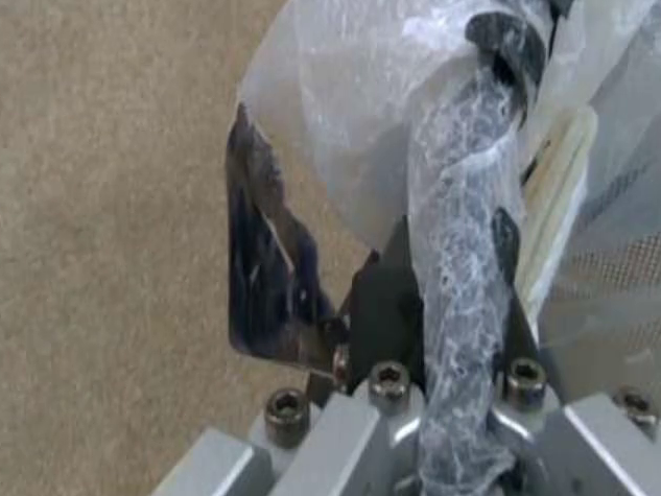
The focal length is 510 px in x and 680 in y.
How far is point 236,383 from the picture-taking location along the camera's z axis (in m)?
0.37

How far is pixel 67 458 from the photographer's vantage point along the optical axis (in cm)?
35.4

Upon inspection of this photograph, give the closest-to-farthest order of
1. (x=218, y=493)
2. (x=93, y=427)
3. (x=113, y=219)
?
(x=218, y=493)
(x=93, y=427)
(x=113, y=219)

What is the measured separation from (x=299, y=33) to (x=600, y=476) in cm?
11.0

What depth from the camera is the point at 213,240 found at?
40.7 cm

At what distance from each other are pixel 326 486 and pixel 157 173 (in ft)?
1.24

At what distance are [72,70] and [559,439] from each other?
462 mm

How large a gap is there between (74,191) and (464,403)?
0.39 metres

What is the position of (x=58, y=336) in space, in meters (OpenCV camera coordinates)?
(-0.191, 0.047, 0.379)

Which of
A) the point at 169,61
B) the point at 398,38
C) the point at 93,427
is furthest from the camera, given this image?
the point at 169,61

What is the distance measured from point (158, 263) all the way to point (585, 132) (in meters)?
0.33

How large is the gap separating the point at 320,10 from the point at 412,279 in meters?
0.06

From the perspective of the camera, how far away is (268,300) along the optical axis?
158 mm

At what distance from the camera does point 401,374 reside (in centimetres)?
10.1

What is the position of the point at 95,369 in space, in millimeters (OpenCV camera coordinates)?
(-163, 64, 373)

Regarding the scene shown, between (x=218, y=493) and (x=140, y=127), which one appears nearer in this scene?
(x=218, y=493)

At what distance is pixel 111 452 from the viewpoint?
35.6 cm

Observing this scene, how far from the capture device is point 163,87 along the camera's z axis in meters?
0.45

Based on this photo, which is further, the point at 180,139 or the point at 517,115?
the point at 180,139

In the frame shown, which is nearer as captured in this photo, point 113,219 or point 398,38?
point 398,38

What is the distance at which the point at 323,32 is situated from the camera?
0.14 meters

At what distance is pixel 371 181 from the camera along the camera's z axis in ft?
0.47

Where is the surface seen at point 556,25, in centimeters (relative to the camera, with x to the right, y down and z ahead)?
(5.8, -4.2, 12.6)
